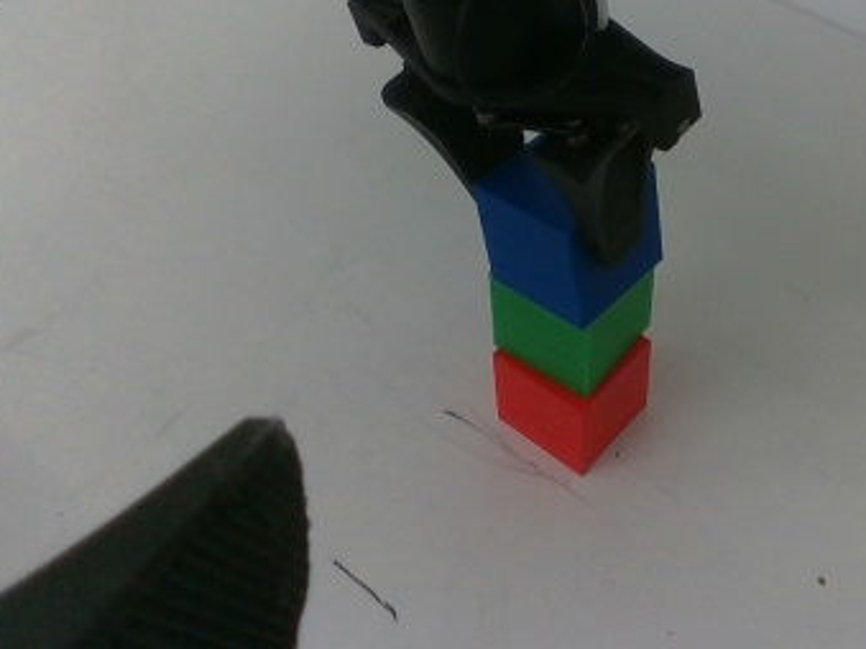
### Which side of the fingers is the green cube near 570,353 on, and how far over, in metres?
0.015 left

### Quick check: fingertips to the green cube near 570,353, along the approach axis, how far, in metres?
0.308

